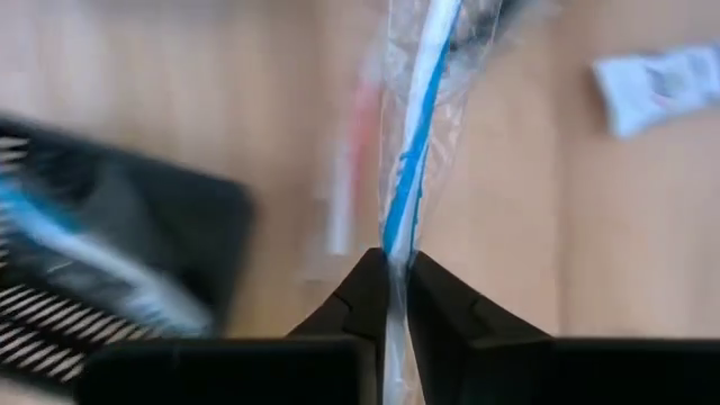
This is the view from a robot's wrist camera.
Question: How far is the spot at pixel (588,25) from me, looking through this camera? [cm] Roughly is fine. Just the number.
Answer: 17

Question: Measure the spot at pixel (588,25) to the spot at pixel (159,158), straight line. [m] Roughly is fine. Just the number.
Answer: 0.22

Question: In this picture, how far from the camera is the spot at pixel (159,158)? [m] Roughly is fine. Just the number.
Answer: 0.19

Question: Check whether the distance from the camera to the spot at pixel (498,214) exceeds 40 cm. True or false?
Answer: False

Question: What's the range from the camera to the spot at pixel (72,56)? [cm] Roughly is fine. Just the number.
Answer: 19

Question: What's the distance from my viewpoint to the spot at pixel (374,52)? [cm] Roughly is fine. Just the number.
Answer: 18

